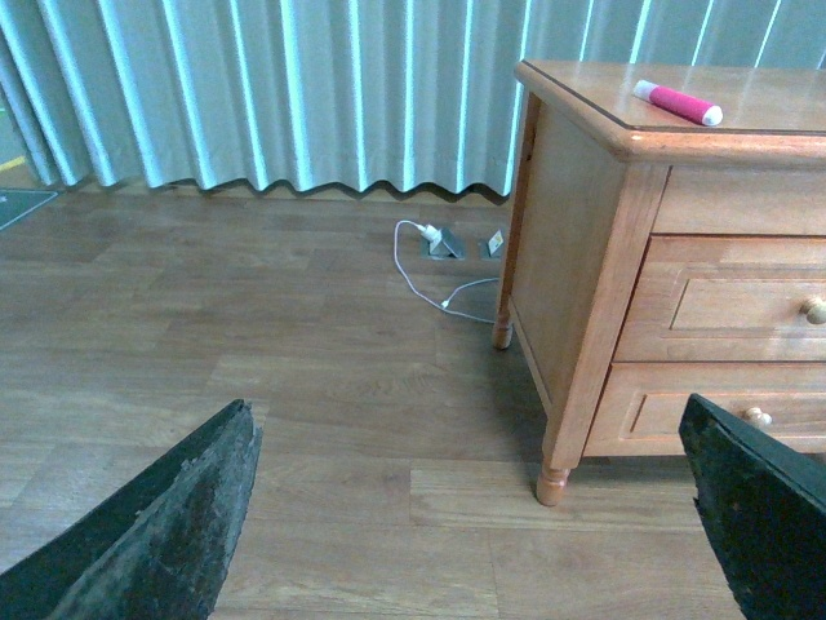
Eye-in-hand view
How much distance separates the camera from the pink marker? Use a full sentence.
The pink marker appears at a camera distance of 432 mm.
In which lateral direction, left or right, does the pink marker sit relative to the gripper? Use a full sentence.
Horizontally, the pink marker is offset from the gripper to the right.
